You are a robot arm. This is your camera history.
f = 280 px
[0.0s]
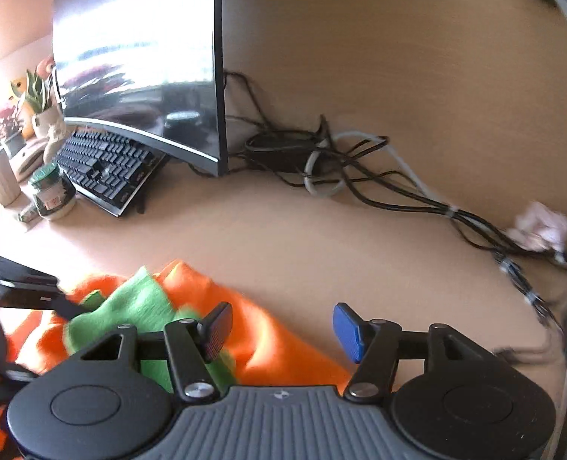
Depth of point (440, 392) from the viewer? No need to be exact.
5 centimeters
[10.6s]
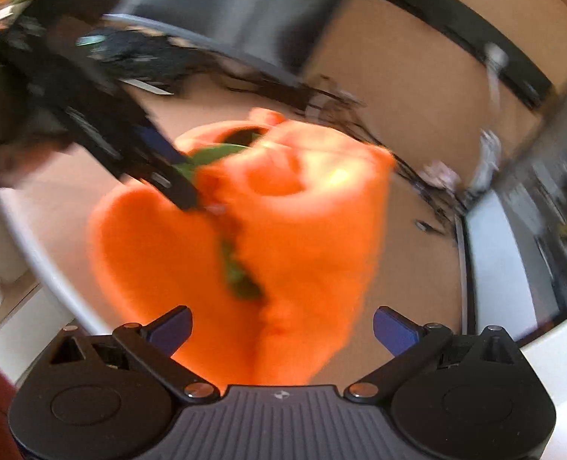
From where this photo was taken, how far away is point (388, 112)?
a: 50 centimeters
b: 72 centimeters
a
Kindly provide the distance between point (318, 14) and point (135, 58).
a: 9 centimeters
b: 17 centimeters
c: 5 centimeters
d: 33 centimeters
d
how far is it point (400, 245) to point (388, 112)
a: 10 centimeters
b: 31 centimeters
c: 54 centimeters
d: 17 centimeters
b
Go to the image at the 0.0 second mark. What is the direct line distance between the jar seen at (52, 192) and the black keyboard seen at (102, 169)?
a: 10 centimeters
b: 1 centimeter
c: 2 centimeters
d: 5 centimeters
a
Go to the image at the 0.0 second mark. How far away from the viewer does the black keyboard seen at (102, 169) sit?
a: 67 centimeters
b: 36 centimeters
b
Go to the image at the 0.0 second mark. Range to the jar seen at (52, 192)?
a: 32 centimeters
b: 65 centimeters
a
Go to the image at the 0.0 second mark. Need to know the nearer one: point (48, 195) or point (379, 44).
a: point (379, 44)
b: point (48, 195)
a
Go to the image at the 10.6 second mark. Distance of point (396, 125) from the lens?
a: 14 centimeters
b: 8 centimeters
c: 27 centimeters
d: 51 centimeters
d
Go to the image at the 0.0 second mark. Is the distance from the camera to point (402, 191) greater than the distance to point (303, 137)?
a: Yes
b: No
b
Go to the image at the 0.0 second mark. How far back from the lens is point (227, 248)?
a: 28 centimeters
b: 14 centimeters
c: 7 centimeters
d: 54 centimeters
a
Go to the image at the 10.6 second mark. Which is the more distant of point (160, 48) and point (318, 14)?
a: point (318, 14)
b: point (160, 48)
b
